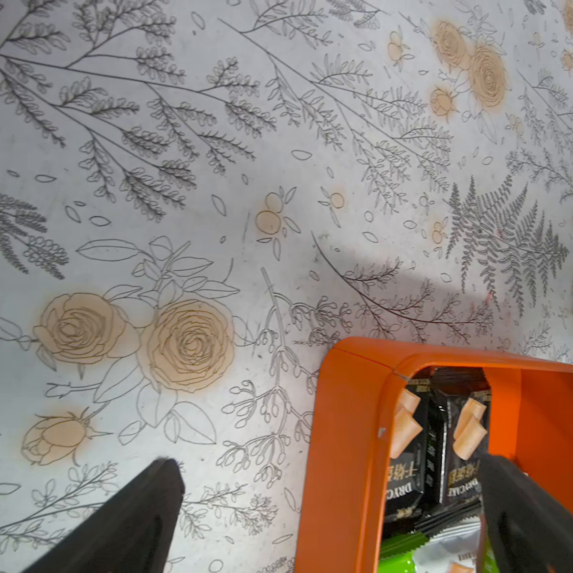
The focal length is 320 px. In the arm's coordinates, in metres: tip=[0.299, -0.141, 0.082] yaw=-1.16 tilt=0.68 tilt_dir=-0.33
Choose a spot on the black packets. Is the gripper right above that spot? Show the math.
Black packets: pixel (405, 461)
Where the gripper would land: (250, 399)
Gap right in the image: about 0.070 m
Gap up in the image: about -0.032 m
Image right, in the arm's axes = (cos(yaw), sin(yaw)) = (cos(-1.16), sin(-1.16)) = (0.399, -0.917)
Image up, in the arm's axes = (-sin(yaw), cos(yaw)) = (0.917, 0.399)
Move = gap right * image right + gap up * image up = 0.070 * (0.399, -0.917) + (-0.032) * (0.917, 0.399) = (-0.001, -0.077) m
Target = tip + move = (0.299, -0.141) + (-0.001, -0.077) = (0.298, -0.218) m
Length of the move = sqrt((-0.001)^2 + (-0.077)^2) = 0.077 m
Lined up (within 0.02 m)? 0.077 >= 0.02, so no
